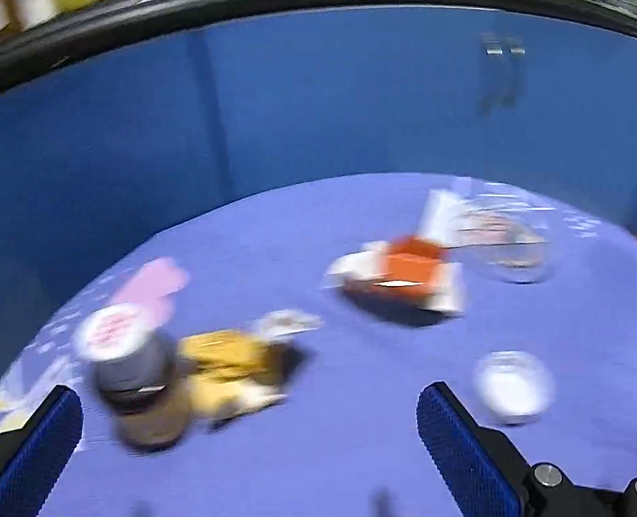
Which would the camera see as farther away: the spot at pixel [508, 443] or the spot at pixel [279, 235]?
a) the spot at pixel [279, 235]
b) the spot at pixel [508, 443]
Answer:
a
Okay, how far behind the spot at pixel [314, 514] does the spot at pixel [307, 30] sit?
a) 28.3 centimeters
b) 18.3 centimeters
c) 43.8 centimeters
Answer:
b
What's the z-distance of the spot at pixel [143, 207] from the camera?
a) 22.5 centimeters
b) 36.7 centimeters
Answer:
b
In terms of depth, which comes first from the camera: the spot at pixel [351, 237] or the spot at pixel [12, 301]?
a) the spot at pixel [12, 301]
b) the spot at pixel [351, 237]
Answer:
b
